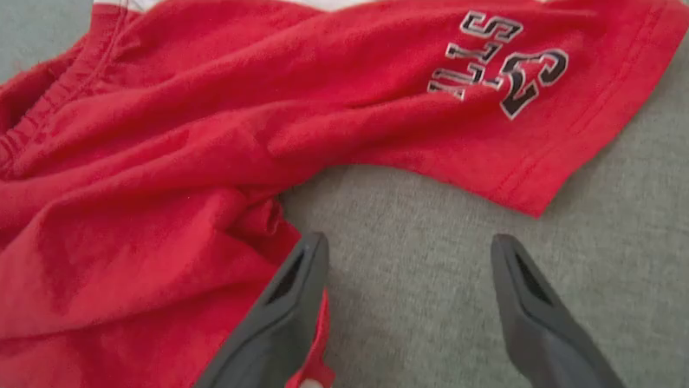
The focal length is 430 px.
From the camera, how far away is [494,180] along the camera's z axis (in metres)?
0.17

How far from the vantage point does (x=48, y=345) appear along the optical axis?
6.51 inches

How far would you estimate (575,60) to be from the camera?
0.18 m

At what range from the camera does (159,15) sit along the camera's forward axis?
23.9cm

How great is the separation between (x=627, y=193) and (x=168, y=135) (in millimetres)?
193

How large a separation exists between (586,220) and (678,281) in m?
0.04

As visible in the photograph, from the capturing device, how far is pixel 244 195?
0.592 feet

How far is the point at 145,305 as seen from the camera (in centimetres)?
15.5

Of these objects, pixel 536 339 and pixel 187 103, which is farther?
pixel 187 103

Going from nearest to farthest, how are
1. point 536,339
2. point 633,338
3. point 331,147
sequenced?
point 536,339, point 633,338, point 331,147

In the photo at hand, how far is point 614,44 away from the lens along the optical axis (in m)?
0.18

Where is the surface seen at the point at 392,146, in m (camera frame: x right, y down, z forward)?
(0.021, -0.021, 0.187)

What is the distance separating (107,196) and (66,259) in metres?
0.03

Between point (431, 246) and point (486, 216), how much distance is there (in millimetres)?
26

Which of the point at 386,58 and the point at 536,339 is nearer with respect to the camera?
the point at 536,339

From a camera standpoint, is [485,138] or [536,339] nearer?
[536,339]

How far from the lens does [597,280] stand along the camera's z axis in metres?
0.15

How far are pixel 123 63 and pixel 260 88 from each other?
0.310ft

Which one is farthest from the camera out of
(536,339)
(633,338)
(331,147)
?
(331,147)

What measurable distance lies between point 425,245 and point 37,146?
189mm

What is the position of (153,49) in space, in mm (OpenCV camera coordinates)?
(-102, -78, 246)

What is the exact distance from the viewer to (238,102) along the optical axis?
0.20 metres

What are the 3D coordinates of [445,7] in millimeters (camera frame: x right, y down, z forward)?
(45, -84, 186)
